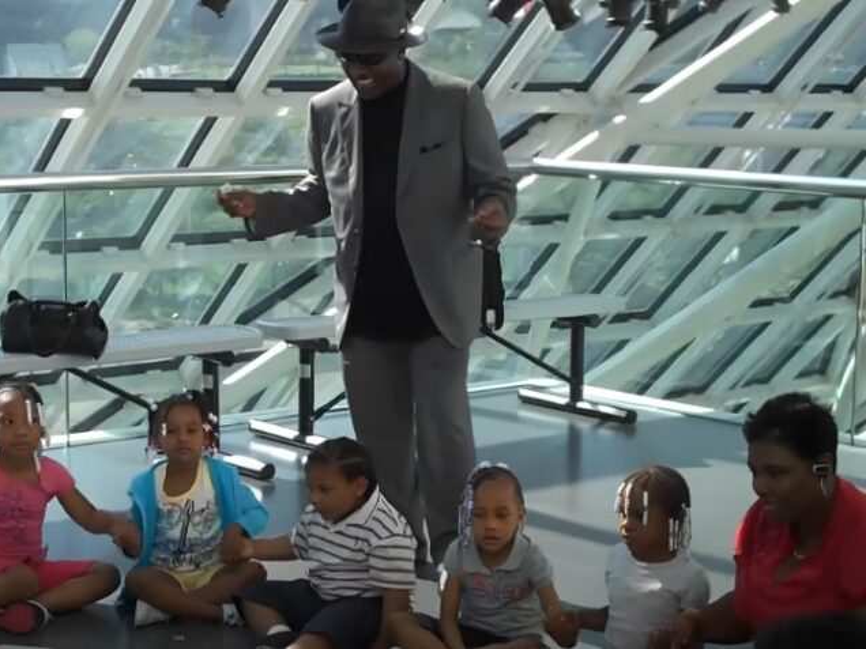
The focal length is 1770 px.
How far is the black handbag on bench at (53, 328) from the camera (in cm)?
621.1
